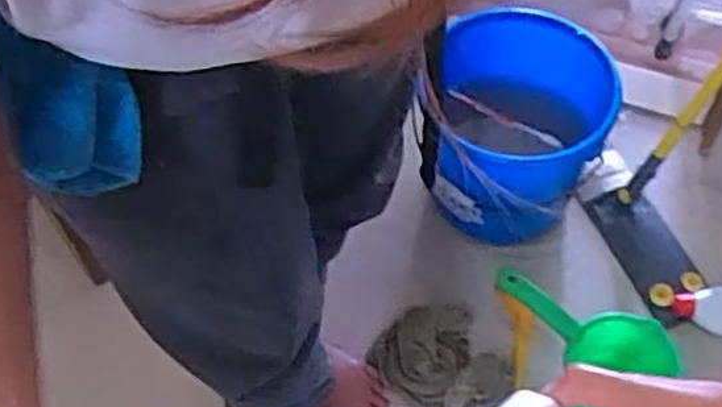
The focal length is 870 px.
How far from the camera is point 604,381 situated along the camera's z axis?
0.420 m

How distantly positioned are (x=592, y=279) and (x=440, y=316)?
223 millimetres

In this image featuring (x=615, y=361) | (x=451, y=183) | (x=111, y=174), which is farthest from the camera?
(x=451, y=183)

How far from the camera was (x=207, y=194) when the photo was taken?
633 mm

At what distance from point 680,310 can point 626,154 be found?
0.253m

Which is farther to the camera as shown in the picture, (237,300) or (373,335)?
(373,335)

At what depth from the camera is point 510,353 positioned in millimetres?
1157

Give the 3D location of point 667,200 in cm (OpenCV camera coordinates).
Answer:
(46.3, -0.4, 131.7)

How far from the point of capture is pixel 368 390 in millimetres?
1135

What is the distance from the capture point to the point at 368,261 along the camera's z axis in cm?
121.7

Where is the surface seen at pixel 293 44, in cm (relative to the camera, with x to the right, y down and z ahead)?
(-2.1, -5.0, 27.4)

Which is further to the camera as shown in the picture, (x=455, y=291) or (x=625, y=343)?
(x=455, y=291)

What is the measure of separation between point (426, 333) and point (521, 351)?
128mm

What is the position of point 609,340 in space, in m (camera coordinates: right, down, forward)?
(0.307, 0.169, 1.074)

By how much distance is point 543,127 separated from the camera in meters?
1.214

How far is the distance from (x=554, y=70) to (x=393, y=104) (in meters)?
0.534

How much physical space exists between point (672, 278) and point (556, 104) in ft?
0.946

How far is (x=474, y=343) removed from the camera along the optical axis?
1.171m

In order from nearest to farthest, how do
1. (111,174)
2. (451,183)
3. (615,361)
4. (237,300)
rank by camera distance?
(111,174) → (237,300) → (615,361) → (451,183)

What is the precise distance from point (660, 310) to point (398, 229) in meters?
0.378

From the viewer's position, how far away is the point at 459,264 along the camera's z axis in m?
1.247

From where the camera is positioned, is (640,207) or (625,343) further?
(640,207)

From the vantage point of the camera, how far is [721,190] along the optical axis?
4.257ft
